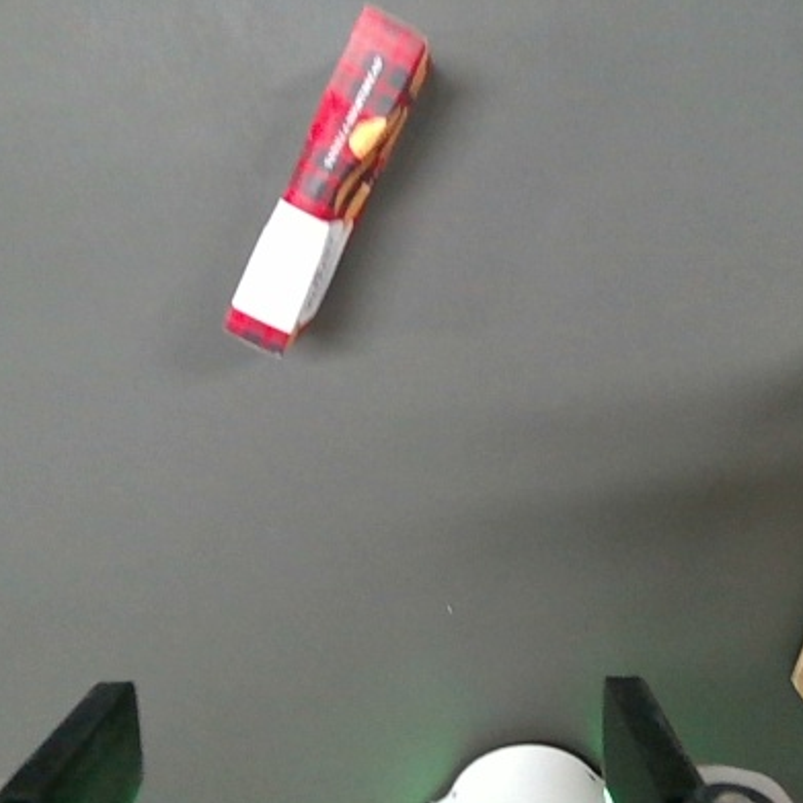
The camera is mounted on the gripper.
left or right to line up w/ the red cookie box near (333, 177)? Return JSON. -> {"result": "left"}
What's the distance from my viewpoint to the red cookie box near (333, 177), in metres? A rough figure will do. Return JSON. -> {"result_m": 0.47}
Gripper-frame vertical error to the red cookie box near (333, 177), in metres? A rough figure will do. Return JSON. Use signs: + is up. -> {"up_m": 0.15}
